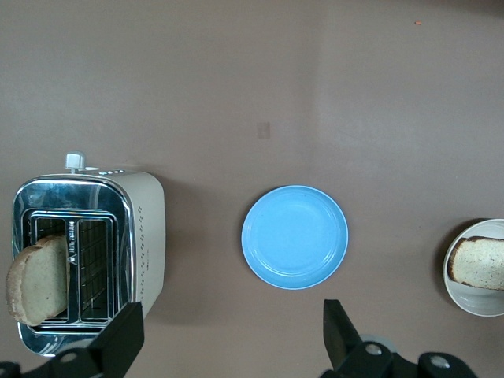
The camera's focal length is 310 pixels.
how much to move the arm left or right and up or down so it lines up with the toaster
(Unit: cm)
18 to the left, 2 up
what's the forward distance to the bread slice at pixel 37,276 from the fingertips along the approach axis
(Unit: cm) Number only.
20
Say whether the arm needs to shift left or right to align with the blue plate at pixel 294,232.
right
Relative to my gripper, is the bread slice at pixel 37,276 on the left or the right?
left
